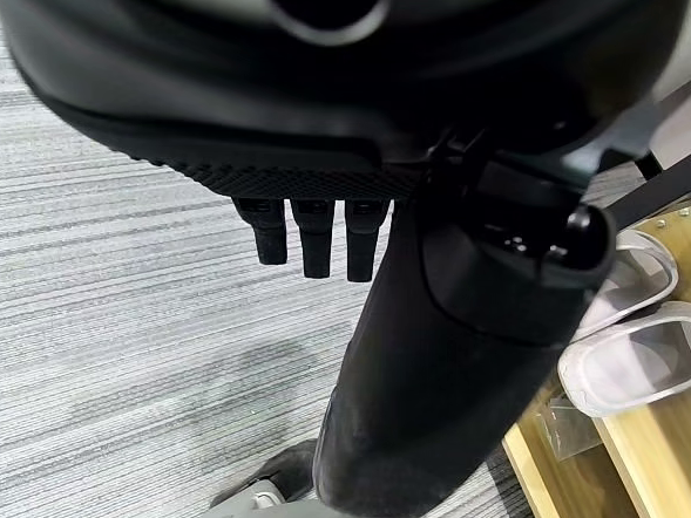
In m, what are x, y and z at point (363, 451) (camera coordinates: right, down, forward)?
(0.003, 0.037, 0.067)

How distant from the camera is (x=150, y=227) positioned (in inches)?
23.45

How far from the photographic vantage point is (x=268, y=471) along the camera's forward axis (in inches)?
19.96

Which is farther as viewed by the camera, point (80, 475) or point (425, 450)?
point (80, 475)

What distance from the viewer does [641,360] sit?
0.379m

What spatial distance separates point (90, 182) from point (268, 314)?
36.8cm

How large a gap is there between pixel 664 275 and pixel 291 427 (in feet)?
1.714

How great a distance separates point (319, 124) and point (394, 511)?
7.8 centimetres

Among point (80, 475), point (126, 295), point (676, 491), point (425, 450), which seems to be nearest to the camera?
point (425, 450)

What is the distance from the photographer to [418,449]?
0.061 metres

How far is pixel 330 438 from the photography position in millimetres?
76

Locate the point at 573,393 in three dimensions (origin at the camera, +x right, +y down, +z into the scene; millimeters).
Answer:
(239, 141, 366)

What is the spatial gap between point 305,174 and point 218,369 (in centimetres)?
53.7

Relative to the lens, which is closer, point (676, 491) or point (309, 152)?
point (309, 152)

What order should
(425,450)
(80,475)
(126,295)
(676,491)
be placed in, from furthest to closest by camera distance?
(126,295) → (80,475) → (676,491) → (425,450)

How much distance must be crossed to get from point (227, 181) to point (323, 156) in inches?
1.31

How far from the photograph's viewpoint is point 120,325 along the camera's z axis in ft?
1.770

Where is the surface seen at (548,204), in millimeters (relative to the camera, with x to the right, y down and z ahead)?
(34, -9, 58)

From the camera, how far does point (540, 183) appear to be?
0.058m

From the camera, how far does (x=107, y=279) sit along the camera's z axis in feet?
1.826

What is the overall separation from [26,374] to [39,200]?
0.878ft

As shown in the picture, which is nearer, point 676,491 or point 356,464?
point 356,464

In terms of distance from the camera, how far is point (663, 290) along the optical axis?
38.4 centimetres
